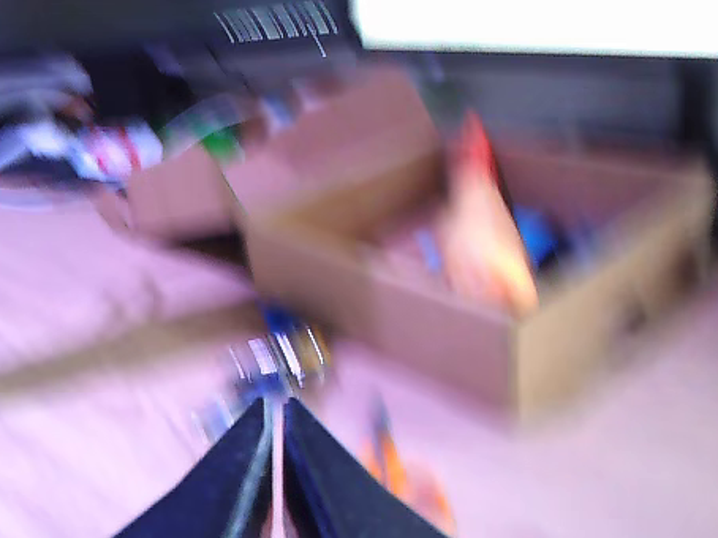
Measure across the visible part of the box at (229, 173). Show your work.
True size ≈ 28.5 cm
Opposite edges: (117, 227), (415, 87)
Size in pixels = √((415 − 117)² + (227 − 87)²) = 329 px
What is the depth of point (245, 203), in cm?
69.8
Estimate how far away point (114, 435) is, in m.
0.399
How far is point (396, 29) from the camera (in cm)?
65.6
